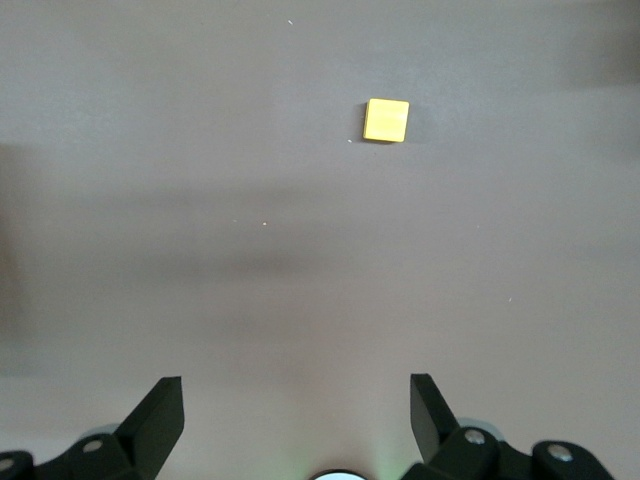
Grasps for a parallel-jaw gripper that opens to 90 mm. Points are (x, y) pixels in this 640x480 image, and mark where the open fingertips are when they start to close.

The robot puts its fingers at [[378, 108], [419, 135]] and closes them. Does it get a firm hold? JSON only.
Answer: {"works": false, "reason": "finger_hits_object"}

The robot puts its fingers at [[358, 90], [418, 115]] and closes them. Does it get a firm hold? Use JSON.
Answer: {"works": true}

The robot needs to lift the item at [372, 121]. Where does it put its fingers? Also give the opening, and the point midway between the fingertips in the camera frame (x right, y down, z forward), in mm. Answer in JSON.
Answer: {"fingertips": [[357, 118], [410, 124]], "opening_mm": 73, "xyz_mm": [83, -163, 525]}

